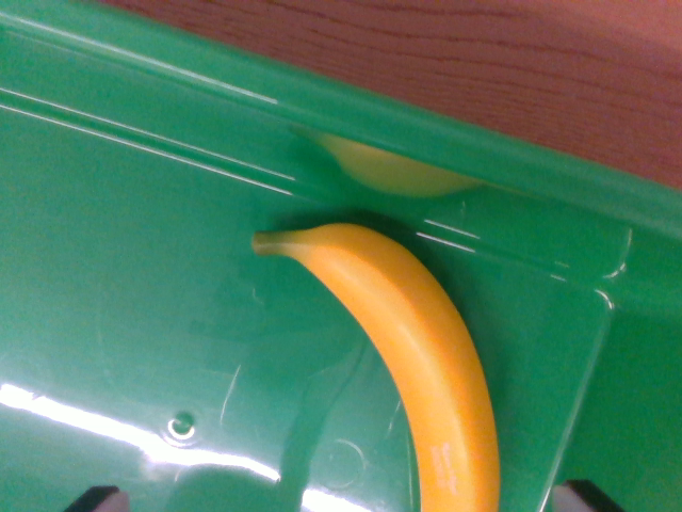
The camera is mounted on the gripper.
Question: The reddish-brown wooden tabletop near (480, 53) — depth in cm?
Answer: 28.6 cm

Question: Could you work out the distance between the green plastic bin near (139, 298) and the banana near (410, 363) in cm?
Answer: 12.5 cm

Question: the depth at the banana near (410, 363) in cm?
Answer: 26.3 cm

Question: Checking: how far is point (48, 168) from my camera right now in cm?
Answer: 28.2 cm

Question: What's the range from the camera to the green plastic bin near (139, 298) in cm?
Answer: 29.2 cm

